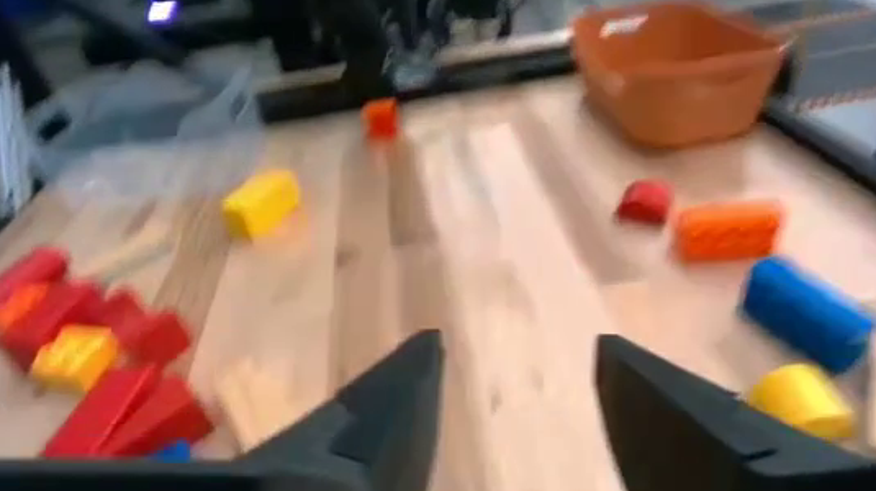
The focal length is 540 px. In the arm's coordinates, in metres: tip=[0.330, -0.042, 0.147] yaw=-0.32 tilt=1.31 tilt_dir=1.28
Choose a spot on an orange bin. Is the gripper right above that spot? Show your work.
Orange bin: at (686, 66)
Spot straight below the gripper: below the image
Offset right in the image ≈ 0.155 m
Offset up in the image ≈ 0.358 m
Image right, in the arm's axes = (cos(yaw), sin(yaw)) = (cos(-0.32), sin(-0.32)) = (0.949, -0.315)
Image up, in the arm's axes = (-sin(yaw), cos(yaw)) = (0.315, 0.949)
Move = offset right · image right + offset up · image up = 0.155 · (0.949, -0.315) + 0.358 · (0.315, 0.949) = (0.260, 0.291) m
Target = tip + move = (0.330, -0.042) + (0.260, 0.291) = (0.590, 0.249) m
Length of the move = √(0.260² + 0.291²) = 0.390 m
Lined up (within 0.02 m)? 0.390 ≥ 0.02, so no
